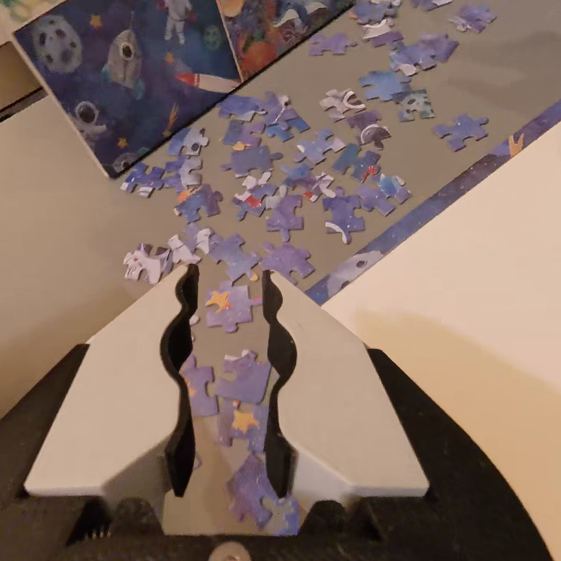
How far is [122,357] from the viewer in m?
0.086

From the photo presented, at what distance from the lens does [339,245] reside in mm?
281

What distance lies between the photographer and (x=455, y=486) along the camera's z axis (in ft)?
0.214

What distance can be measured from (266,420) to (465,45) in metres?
0.366

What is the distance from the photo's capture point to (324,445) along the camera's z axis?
0.228 ft

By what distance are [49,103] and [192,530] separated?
0.395 meters

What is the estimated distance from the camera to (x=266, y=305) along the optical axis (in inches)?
5.44

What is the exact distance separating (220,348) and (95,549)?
0.201m

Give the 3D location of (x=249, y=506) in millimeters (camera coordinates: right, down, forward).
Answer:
(-19, 130, 201)

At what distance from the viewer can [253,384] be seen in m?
0.234

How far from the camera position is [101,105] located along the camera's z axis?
0.927 feet

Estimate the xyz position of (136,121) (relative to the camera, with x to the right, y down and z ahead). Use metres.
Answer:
(-0.120, -0.127, 0.305)

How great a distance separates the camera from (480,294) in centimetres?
26.2

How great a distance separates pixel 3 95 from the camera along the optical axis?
1.202ft

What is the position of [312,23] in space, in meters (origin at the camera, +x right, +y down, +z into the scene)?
(0.025, -0.236, 0.380)
